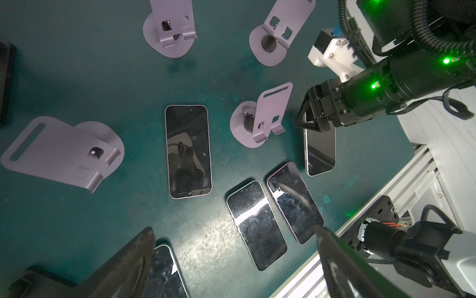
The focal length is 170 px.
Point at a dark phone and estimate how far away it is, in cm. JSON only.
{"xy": [285, 182], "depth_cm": 33.2}
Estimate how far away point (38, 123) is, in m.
0.165
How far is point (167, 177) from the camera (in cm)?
28.1
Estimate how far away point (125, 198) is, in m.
0.262
